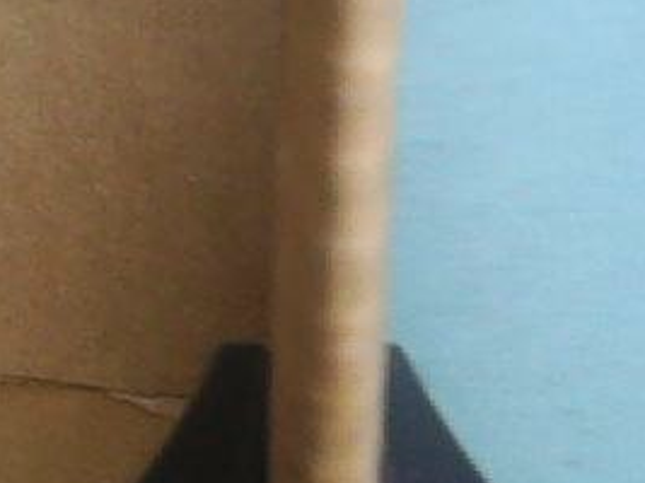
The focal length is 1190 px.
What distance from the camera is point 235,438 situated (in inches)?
3.90

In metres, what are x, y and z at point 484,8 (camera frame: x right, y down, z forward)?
(0.041, -0.059, 0.297)

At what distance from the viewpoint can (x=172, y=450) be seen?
0.320ft

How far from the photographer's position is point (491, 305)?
0.996 feet

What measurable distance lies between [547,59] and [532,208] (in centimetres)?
3.8

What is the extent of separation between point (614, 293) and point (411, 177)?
5.9cm

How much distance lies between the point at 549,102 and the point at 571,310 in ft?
0.172

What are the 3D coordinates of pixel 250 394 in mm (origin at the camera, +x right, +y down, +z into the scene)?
(-6, 13, 107)

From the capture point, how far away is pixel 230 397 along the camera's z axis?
0.106m

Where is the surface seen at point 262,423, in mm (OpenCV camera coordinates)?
(-5, 15, 102)

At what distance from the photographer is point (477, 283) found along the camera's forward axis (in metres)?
0.303

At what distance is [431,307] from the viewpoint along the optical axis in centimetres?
30.2

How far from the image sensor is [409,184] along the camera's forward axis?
299 mm

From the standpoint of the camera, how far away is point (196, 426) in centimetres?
10.1

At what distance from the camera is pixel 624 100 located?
302mm
